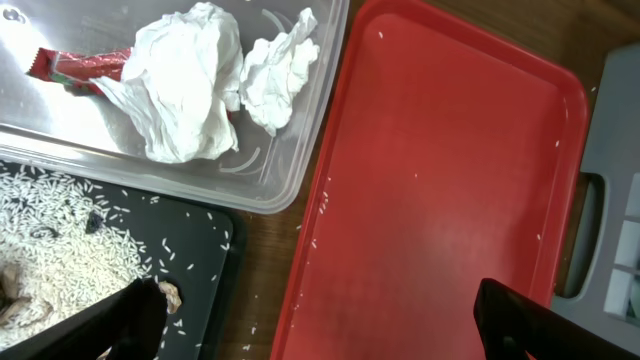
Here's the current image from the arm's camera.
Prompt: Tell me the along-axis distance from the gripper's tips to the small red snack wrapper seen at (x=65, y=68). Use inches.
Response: 6.5 inches

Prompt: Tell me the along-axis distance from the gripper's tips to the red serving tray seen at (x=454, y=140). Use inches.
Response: 9.9 inches

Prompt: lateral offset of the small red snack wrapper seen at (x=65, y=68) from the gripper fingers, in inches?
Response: 7.0 inches to the left

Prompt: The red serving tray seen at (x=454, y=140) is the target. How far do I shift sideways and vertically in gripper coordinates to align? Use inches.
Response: 5.5 inches to the right, 1.5 inches down

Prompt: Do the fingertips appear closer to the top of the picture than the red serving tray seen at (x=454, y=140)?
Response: no

